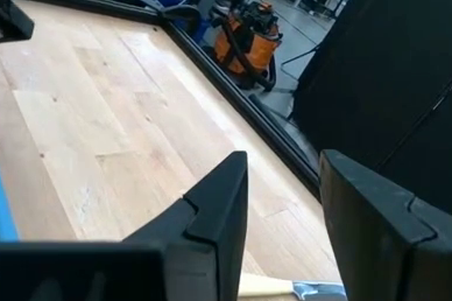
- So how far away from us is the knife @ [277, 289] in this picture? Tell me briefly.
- Maybe 32.7 centimetres.
